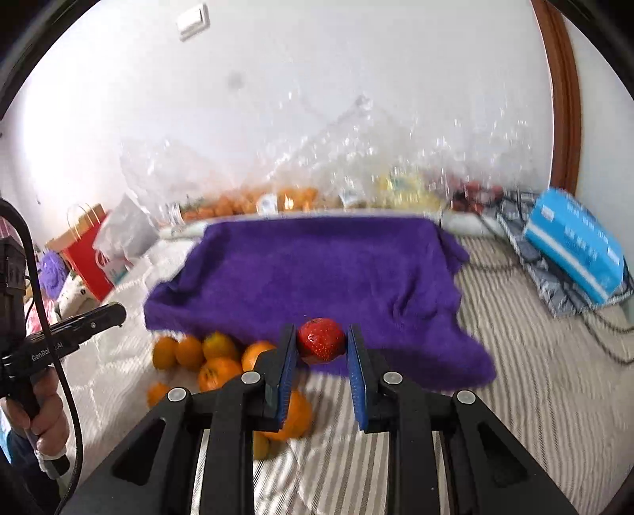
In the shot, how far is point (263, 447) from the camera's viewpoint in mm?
137

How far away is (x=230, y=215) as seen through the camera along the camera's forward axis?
1.599 feet

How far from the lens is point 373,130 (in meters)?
0.362

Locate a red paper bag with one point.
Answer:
(85, 254)

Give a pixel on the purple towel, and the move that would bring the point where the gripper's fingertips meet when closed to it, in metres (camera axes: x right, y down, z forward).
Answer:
[309, 273], offset (-0.016, -0.031, 0.171)

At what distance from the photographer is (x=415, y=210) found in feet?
1.023

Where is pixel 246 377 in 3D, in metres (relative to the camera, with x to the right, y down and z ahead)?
(-0.026, 0.037, 0.075)

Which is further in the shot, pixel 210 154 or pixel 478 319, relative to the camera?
pixel 210 154

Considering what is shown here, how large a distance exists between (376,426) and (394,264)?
23.4cm

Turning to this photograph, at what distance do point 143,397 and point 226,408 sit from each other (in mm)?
232

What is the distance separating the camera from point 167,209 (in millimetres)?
435

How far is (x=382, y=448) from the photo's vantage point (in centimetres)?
13.7

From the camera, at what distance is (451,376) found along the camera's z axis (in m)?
0.155

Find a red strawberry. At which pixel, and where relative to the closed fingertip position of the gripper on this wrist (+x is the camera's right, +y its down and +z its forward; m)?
[321, 345], offset (-0.001, -0.002, -0.020)

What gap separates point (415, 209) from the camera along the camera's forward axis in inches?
12.31

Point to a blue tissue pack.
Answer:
(575, 246)

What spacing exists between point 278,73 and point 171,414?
1.753ft

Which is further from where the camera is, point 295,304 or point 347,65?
point 347,65

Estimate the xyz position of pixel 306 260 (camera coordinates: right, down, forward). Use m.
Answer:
(-0.021, -0.012, 0.322)

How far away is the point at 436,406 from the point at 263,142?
505 mm

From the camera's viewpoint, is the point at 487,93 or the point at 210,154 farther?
the point at 210,154
